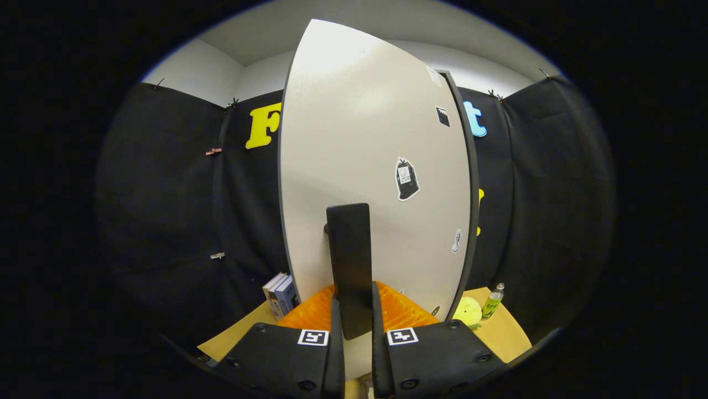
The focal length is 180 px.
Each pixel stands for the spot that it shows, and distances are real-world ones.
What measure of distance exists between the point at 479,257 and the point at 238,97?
1.958 metres

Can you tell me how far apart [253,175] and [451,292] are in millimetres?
973

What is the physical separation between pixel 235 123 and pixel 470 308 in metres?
1.578

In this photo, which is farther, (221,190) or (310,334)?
(221,190)

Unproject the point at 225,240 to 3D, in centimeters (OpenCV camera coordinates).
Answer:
(-77.3, 22.4, 84.0)

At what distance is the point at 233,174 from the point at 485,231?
1.436m

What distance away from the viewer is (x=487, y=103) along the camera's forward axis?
0.731 metres

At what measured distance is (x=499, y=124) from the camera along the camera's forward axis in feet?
2.414

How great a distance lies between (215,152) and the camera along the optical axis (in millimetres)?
801

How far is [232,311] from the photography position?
759 millimetres

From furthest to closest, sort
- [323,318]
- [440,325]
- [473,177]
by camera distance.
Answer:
[473,177]
[323,318]
[440,325]

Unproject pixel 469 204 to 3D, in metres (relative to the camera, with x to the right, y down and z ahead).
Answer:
(0.222, -0.005, 0.313)

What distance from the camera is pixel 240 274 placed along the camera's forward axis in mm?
845

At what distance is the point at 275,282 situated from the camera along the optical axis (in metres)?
0.534

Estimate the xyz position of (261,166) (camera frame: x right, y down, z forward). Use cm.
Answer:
(-48.8, -23.2, 80.2)

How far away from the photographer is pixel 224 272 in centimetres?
81.5

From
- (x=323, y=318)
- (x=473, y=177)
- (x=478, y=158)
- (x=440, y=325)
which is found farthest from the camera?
(x=478, y=158)

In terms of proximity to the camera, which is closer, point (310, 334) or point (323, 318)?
point (310, 334)

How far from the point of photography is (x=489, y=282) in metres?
0.836

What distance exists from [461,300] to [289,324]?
2.383 ft

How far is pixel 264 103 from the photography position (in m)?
0.779

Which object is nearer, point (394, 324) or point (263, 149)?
point (394, 324)

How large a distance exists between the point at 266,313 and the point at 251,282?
323 millimetres
